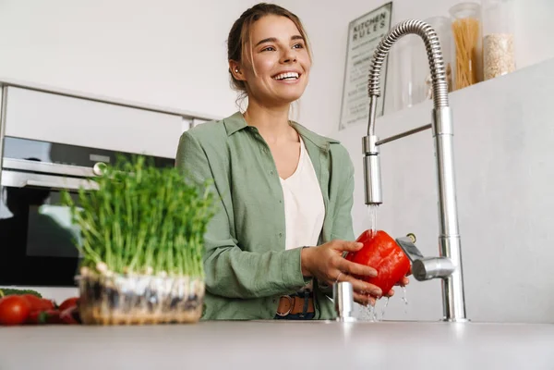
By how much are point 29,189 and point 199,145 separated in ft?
4.80

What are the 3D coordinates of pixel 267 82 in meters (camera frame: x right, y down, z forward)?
(-0.02, -0.24, 1.47)

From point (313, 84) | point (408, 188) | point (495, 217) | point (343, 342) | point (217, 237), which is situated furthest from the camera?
point (313, 84)

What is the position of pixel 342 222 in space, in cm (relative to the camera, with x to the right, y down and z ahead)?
(15, 9, 148)

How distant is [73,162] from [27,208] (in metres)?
0.27

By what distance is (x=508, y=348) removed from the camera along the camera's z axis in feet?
1.93

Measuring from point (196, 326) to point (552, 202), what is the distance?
5.01ft

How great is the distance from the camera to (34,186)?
250cm

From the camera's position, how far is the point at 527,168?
6.38 feet

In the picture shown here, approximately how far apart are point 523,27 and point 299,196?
52.0 inches

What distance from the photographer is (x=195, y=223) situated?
69cm

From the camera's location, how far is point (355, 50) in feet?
10.5

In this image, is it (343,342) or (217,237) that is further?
(217,237)

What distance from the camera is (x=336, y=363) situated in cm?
47

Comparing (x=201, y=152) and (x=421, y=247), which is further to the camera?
(x=421, y=247)

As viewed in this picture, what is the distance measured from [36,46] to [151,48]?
1.82 ft

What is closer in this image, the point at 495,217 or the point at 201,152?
the point at 201,152

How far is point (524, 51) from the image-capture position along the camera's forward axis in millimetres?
2244

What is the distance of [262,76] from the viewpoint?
148cm

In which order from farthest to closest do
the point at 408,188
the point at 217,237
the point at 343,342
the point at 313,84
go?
the point at 313,84 > the point at 408,188 > the point at 217,237 > the point at 343,342

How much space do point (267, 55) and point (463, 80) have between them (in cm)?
107

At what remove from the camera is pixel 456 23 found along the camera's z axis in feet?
7.74

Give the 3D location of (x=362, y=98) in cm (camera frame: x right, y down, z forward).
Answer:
(42, -42, 309)
